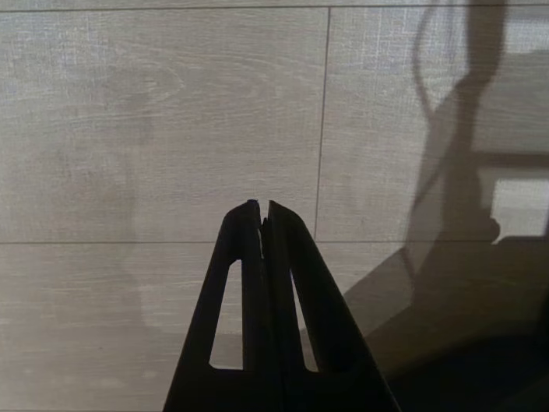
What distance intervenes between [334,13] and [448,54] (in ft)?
0.32

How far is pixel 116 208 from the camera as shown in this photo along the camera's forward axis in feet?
1.45

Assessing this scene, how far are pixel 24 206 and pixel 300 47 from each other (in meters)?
0.27

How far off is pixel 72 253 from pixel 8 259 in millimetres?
62

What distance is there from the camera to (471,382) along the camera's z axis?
0.48 metres

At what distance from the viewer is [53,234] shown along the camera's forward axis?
44.6 centimetres

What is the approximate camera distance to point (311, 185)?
1.483 ft

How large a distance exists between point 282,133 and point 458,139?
148 millimetres

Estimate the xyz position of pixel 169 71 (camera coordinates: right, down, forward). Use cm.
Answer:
(-8.6, -10.9, 41.0)

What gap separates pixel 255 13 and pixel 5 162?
0.24 m

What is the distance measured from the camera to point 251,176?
44.4 centimetres

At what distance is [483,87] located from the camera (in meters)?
0.44

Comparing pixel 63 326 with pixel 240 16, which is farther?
pixel 63 326

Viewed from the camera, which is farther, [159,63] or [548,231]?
[548,231]

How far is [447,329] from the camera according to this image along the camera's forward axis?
0.51 metres

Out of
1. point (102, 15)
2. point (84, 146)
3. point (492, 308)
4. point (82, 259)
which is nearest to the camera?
point (102, 15)

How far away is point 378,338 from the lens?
1.672 ft

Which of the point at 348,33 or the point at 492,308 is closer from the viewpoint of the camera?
the point at 348,33

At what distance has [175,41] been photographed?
0.40 m

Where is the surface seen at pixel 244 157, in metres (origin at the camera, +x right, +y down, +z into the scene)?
(-0.026, -0.041, 0.439)

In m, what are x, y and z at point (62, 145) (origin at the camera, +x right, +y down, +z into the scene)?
(-0.181, -0.052, 0.421)

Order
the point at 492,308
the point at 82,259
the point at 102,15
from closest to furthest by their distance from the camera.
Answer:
the point at 102,15, the point at 82,259, the point at 492,308

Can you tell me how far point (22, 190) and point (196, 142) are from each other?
162 mm
